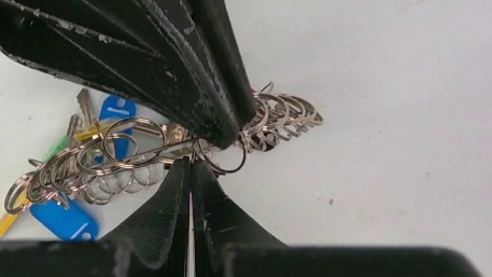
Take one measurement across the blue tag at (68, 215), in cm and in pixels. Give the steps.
Real span ≈ 2.2 cm
Endpoints: (54, 232), (78, 205)
Apparent span = √((78 − 54)² + (232 − 205)²) = 36 px
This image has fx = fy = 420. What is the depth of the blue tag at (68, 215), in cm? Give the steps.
Depth = focal length × real span ÷ apparent span = 420 × 2.2 ÷ 36 = 25.7 cm
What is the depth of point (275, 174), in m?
0.30
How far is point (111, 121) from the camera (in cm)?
27.7
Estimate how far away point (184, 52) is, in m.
0.12
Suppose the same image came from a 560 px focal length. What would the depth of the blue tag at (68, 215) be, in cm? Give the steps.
Depth = focal length × real span ÷ apparent span = 560 × 2.2 ÷ 36 = 34.2 cm
